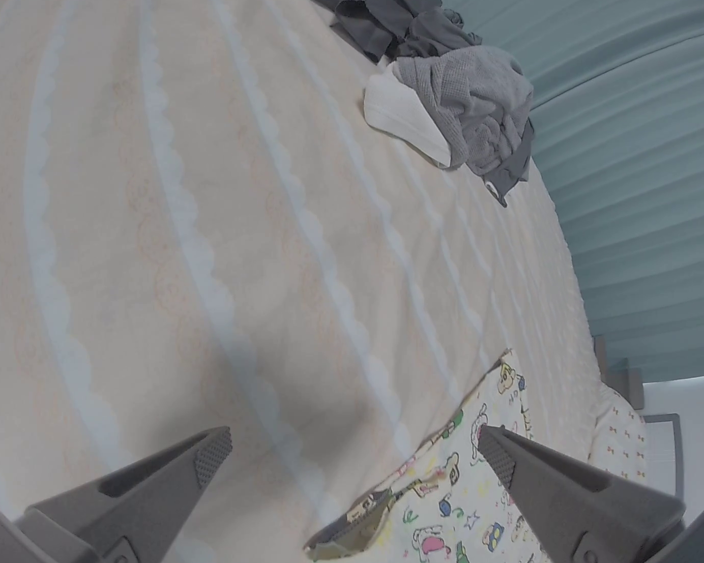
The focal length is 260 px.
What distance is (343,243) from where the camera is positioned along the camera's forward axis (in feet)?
0.63

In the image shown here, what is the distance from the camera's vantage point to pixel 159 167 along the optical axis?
0.12m

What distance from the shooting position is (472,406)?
0.764ft

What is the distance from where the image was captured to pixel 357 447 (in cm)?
15.5

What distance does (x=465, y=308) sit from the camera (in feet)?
0.89

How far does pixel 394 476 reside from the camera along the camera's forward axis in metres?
0.16

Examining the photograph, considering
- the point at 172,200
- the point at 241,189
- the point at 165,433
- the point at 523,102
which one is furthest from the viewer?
the point at 523,102

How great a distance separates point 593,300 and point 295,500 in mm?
1683

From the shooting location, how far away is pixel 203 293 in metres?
0.13

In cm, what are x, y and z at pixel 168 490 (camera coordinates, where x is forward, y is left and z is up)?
(4.7, 4.9, -5.4)

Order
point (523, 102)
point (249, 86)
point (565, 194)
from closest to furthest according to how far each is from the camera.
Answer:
point (249, 86), point (523, 102), point (565, 194)

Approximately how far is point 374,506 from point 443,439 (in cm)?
8.2

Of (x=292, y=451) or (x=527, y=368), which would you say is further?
(x=527, y=368)

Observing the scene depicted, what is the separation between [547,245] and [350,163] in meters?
0.68

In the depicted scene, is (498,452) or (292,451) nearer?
(498,452)

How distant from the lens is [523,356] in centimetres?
35.1

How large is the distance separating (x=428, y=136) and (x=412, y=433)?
0.30 metres

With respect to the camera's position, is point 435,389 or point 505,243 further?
point 505,243

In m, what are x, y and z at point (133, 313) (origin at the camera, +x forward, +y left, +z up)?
(0.103, 0.105, -0.013)

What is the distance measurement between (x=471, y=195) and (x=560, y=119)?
3.808ft

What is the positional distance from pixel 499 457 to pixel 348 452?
0.11 m

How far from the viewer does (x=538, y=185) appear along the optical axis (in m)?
0.79

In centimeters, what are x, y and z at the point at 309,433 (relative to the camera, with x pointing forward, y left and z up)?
(14.0, 2.5, -8.9)
